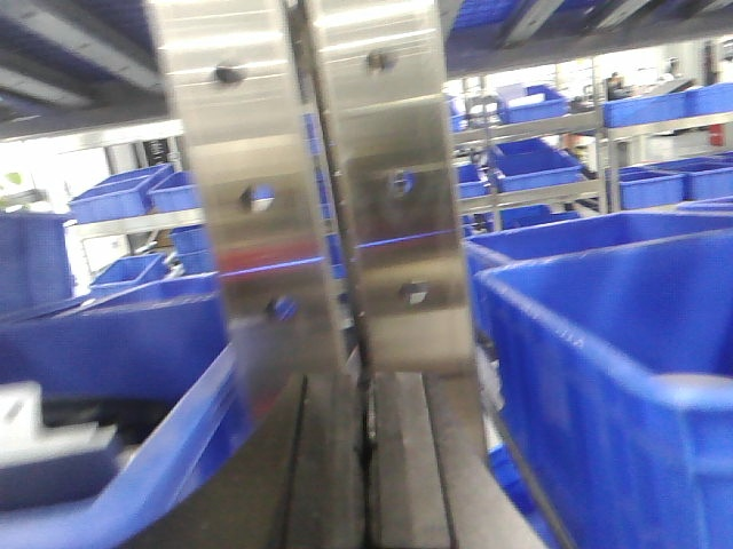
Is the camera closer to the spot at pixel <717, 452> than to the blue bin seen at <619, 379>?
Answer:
yep
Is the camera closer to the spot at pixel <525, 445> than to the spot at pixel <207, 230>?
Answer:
nope
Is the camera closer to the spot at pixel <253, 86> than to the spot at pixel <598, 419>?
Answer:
yep
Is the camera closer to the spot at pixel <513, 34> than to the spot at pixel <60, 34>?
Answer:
nope
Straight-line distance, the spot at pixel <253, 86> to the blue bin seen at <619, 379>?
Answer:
23.0 cm
